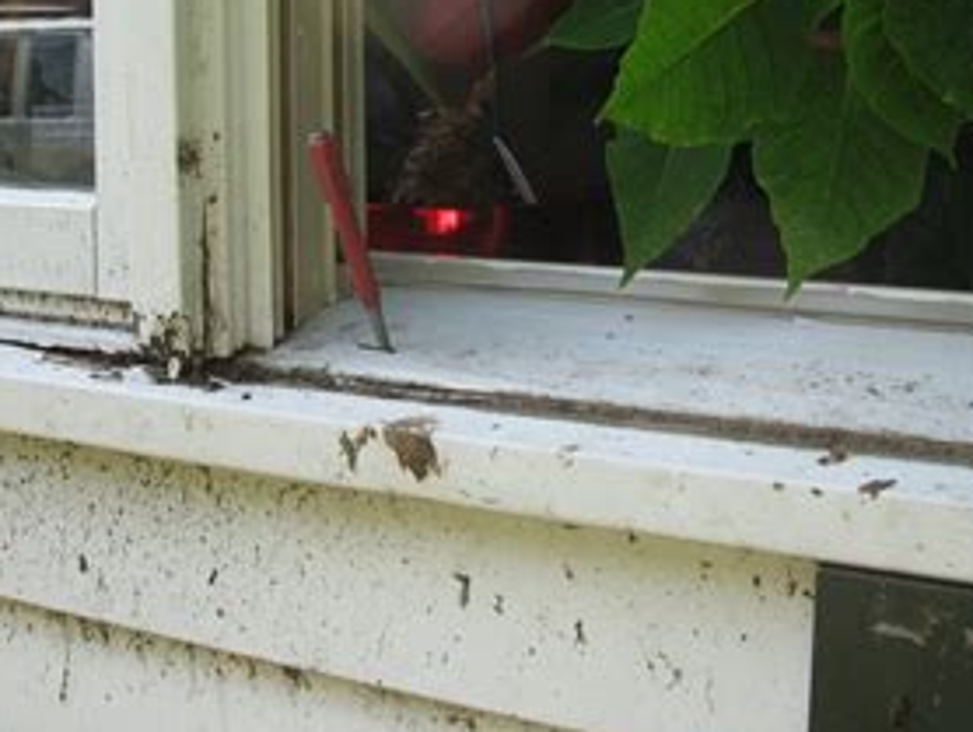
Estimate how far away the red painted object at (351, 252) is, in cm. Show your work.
Edge pixels: (319, 130), (387, 352)
True span ≈ 16.7 cm
Span in the image = sqrt((387 - 319)^2 + (352 - 130)^2) = 232 px
Focal length ≈ 1430 px
Distance = focal length * true span / span in the image = 1430 * 16.7 / 232 = 102.9 cm
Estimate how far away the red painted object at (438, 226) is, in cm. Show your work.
Edge pixels: (366, 229), (509, 230)
True span ≈ 12.4 cm
Span in the image = sqrt((509 - 366)^2 + (230 - 229)^2) = 143 px
Distance = focal length * true span / span in the image = 1430 * 12.4 / 143 = 124.0 cm
